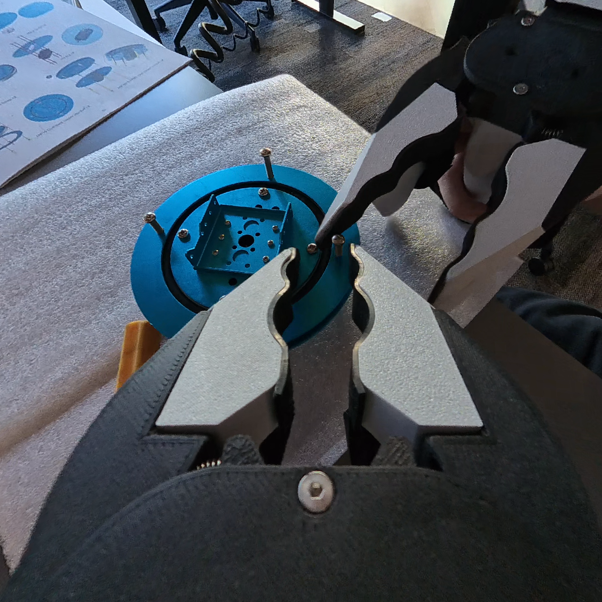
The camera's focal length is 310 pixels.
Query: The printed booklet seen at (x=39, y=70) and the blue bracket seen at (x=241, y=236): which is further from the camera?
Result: the printed booklet
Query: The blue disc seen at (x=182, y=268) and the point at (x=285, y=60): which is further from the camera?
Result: the point at (x=285, y=60)
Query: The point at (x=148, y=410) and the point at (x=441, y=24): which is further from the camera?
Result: the point at (x=441, y=24)
